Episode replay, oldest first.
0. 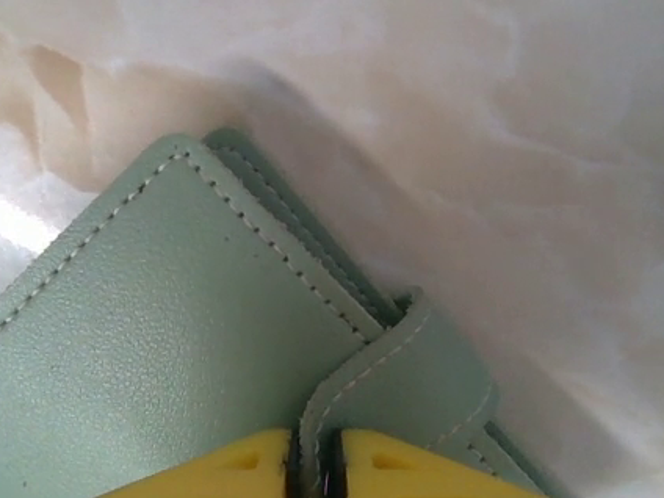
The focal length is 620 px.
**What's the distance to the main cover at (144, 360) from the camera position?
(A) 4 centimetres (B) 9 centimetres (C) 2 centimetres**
(B)

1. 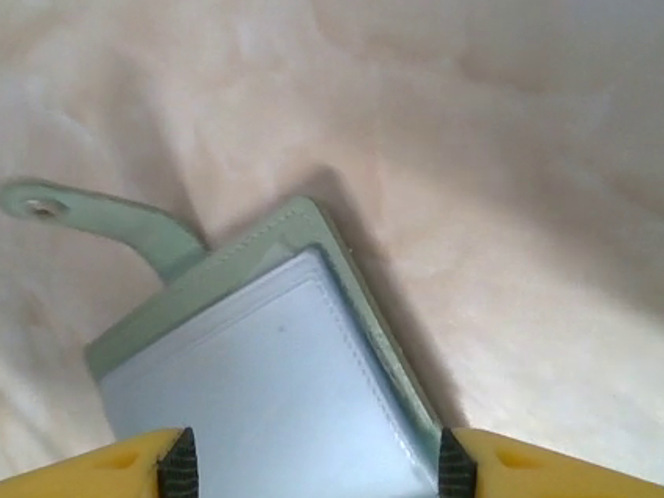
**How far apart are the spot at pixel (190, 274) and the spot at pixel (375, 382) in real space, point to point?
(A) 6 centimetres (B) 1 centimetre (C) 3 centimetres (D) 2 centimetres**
(A)

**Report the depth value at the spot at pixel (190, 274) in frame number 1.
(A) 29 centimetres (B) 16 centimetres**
(B)

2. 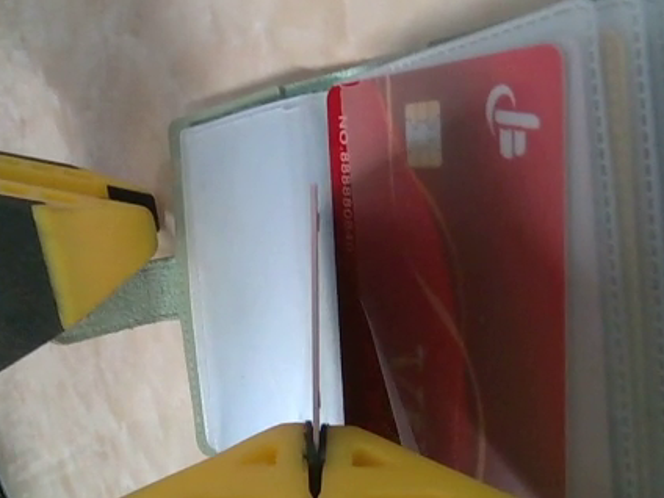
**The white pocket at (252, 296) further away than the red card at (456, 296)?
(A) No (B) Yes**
(B)

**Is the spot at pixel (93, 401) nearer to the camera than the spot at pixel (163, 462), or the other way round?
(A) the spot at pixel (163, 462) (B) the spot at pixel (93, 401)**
(A)

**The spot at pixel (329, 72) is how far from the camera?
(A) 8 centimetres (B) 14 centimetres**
(B)

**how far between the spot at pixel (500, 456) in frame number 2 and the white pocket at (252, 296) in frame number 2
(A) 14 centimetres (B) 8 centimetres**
(B)

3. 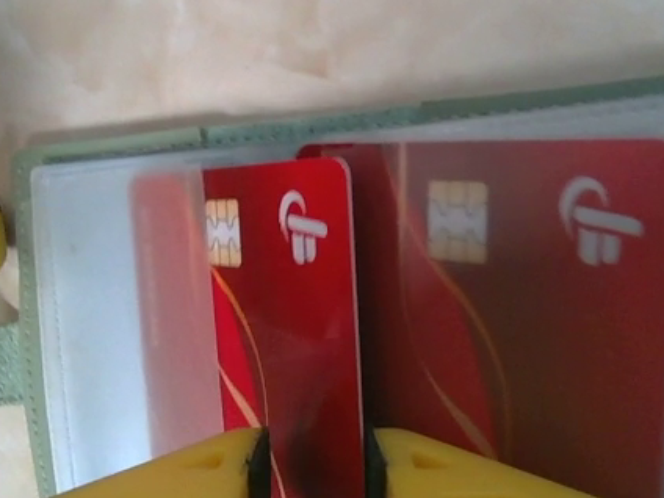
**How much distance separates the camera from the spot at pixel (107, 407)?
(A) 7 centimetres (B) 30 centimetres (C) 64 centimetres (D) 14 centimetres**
(D)

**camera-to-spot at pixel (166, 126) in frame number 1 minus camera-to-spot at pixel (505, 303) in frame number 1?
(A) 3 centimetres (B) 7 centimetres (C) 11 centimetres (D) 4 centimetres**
(D)

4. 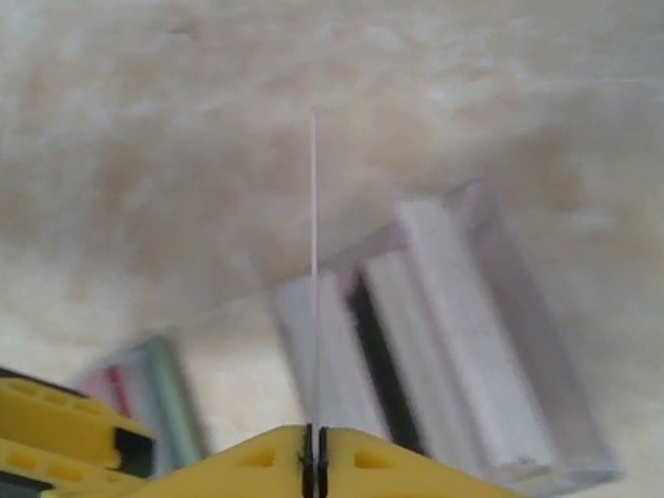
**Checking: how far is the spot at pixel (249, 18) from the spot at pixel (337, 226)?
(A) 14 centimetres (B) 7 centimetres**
(A)

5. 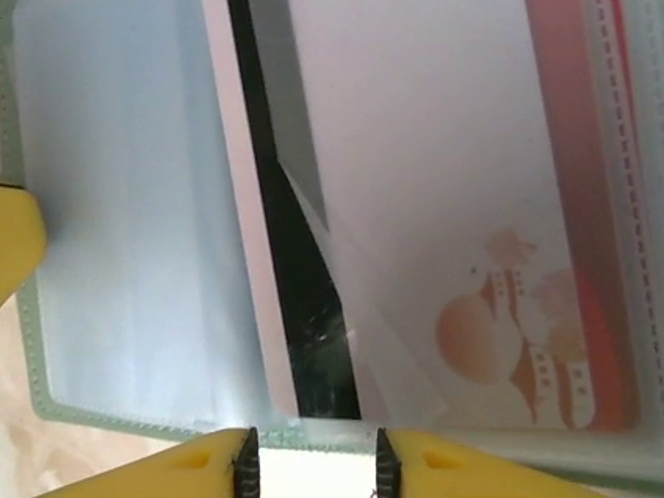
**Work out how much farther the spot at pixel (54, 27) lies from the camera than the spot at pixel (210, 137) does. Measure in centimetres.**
2 centimetres

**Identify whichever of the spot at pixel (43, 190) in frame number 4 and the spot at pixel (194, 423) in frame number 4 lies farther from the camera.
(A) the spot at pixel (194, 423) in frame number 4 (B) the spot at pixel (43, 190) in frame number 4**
(B)

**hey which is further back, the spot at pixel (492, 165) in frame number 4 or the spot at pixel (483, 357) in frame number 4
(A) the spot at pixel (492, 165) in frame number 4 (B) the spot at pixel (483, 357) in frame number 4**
(A)

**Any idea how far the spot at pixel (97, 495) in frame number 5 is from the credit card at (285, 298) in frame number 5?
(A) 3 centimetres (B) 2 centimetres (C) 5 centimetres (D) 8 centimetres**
(C)

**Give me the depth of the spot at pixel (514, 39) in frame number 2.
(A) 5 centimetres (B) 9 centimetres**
(B)

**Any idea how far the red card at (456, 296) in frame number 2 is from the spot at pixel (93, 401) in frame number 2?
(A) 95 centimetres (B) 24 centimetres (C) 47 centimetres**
(B)

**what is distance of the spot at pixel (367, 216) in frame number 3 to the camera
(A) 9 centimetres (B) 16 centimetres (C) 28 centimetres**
(A)

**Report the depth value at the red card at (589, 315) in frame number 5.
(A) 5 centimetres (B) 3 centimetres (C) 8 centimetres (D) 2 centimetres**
(C)

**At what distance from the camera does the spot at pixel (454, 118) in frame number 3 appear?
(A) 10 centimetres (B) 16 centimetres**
(A)

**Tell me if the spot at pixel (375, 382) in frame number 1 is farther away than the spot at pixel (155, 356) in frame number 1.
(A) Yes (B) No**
(B)

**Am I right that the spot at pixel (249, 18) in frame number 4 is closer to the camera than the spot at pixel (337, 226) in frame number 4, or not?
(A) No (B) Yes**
(A)

